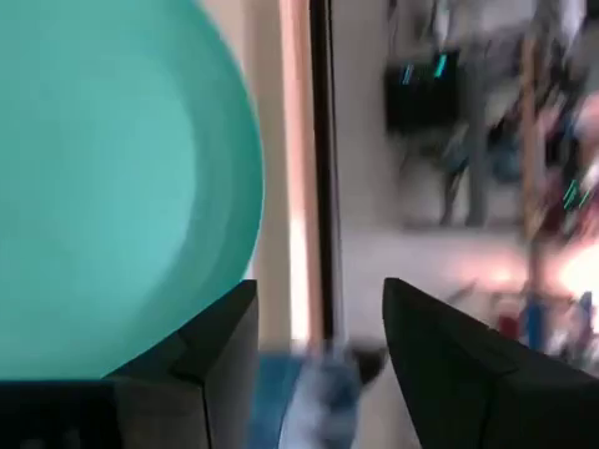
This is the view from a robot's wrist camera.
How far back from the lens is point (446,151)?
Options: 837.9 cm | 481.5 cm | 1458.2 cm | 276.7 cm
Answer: 276.7 cm
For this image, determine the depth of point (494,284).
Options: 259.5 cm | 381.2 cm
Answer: 381.2 cm
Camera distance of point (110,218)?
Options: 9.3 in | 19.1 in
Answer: 9.3 in
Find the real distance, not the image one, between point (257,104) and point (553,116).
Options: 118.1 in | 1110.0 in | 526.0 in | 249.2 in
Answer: 118.1 in
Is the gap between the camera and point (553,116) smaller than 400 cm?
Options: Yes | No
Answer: Yes
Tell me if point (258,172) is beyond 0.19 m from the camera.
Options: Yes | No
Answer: Yes
